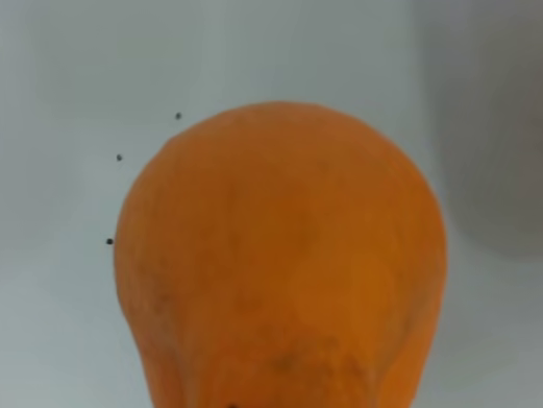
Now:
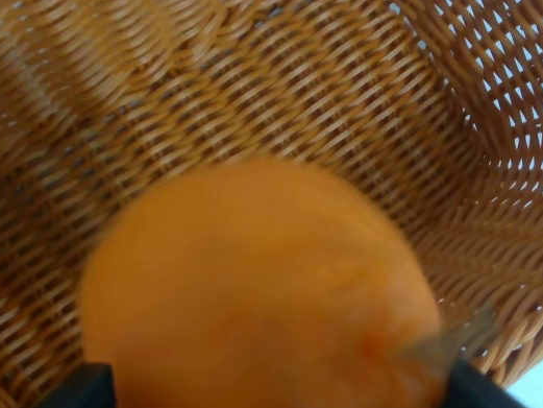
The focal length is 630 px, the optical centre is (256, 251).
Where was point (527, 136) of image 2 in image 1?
out of view
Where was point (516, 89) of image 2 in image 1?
out of view
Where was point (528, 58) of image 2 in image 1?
out of view
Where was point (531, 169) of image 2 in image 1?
out of view
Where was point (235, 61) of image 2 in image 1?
out of view
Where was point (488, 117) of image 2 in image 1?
out of view
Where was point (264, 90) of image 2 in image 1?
out of view
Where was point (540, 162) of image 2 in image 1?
out of view
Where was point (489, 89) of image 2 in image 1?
out of view
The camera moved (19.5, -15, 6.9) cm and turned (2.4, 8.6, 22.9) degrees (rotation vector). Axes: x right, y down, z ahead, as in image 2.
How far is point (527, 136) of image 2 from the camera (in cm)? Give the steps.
Match in image 1: out of view, so can't triangulate
Depth ≈ 28.0 cm
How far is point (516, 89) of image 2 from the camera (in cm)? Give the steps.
Match in image 1: out of view, so can't triangulate
Depth ≈ 27.6 cm
